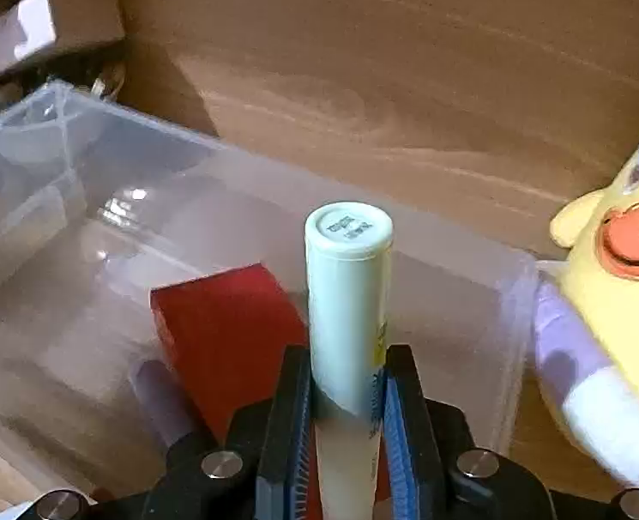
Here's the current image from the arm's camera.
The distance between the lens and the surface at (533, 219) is 30.3 cm.
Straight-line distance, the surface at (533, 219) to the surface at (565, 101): 7.8 cm.
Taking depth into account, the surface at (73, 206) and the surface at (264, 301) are 14.4 cm apart.
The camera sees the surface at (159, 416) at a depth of 18.9 cm.
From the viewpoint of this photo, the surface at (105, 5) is 29.1 cm away.
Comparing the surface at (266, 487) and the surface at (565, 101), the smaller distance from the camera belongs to the surface at (266, 487).
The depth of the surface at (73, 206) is 28.7 cm.
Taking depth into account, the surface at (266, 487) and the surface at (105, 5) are 31.8 cm apart.
